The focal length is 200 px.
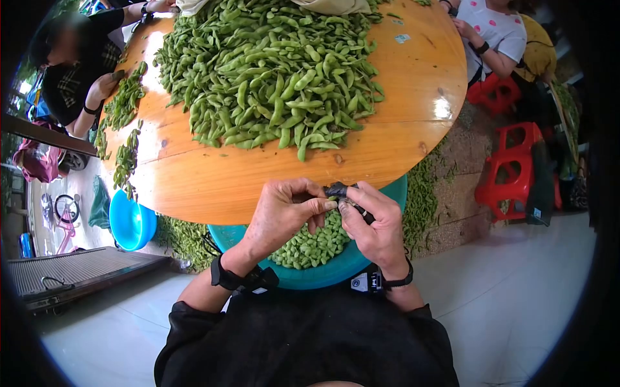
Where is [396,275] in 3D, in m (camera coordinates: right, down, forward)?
(0.138, 0.132, 0.234)

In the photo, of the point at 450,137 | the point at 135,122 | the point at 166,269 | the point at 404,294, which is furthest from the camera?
the point at 450,137

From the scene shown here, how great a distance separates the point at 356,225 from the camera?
22.4 centimetres

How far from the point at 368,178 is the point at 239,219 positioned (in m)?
0.22

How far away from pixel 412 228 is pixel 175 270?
4.910ft

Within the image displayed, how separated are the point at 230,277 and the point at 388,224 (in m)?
0.22

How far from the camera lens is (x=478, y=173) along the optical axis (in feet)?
3.38

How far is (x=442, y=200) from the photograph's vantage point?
104.5 cm

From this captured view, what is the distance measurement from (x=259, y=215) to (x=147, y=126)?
13.29 inches

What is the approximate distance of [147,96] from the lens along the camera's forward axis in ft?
1.10

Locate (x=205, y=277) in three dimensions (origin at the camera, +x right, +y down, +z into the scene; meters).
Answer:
(-0.147, 0.149, 0.261)

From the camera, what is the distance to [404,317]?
8.82 inches

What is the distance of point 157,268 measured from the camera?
3.096ft

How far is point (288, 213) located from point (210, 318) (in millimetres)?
204

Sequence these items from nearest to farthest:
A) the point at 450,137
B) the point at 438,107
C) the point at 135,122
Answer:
1. the point at 438,107
2. the point at 135,122
3. the point at 450,137

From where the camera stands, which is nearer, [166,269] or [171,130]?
[171,130]

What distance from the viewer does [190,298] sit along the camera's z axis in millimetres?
242

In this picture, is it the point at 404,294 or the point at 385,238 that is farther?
the point at 404,294

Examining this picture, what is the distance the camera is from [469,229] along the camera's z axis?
1.03m

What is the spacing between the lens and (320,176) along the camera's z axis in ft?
0.99

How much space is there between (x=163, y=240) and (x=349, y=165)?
129.9 centimetres

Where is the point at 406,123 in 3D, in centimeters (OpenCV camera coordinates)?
(18.7, -10.4, 30.1)
